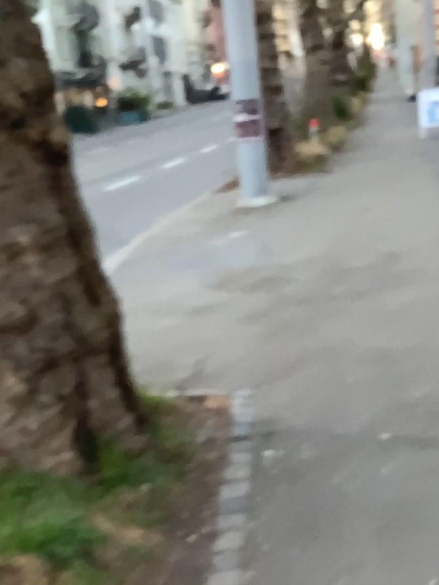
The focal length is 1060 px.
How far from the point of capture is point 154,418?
16.0 feet

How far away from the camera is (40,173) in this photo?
13.4 feet

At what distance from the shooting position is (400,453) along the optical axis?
166 inches

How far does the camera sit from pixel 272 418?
4818 mm

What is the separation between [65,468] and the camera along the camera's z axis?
4.00 m

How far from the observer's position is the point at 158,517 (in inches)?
154

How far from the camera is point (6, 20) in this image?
3.93 m

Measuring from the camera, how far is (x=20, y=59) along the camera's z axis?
3.97 metres
